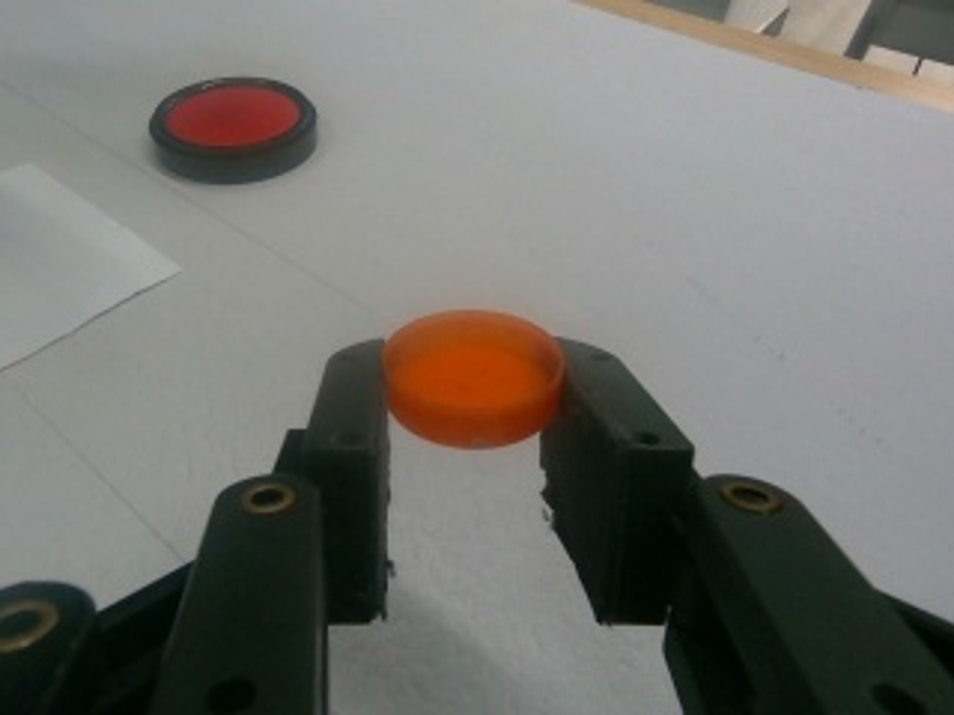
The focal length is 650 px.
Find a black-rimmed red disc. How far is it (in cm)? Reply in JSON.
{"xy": [234, 126], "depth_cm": 26.5}
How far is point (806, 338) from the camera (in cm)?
20.8
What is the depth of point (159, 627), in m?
0.07
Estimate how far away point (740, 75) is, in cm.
33.8
